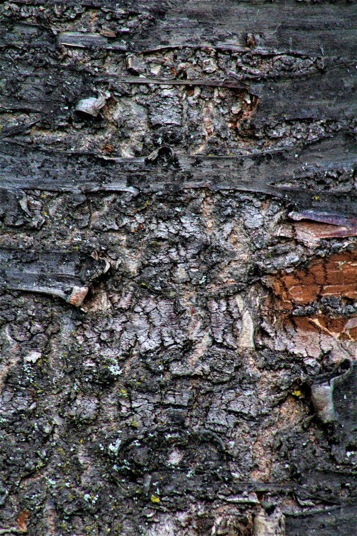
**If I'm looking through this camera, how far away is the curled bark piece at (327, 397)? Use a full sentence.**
From the lens, the curled bark piece at (327, 397) is about 21.8 centimetres away.

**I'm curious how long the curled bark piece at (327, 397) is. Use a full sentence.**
At its longest, the curled bark piece at (327, 397) measures roughly 3.2 centimetres.

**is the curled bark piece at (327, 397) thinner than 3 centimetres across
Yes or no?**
yes

